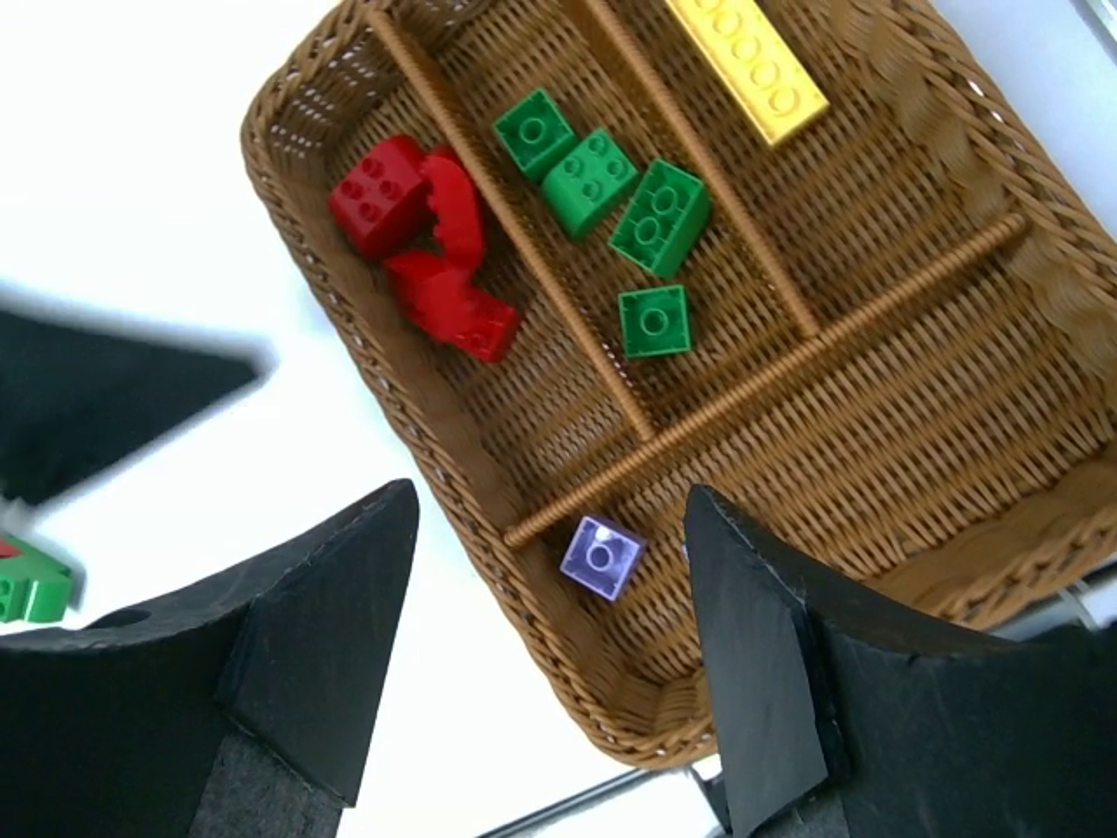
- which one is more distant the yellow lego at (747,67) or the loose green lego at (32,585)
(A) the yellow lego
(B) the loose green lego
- B
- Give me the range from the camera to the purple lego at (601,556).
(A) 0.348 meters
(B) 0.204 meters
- A
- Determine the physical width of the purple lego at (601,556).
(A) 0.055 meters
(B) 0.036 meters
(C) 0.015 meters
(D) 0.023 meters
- B
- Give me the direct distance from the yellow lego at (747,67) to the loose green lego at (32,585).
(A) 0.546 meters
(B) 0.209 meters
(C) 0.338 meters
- A
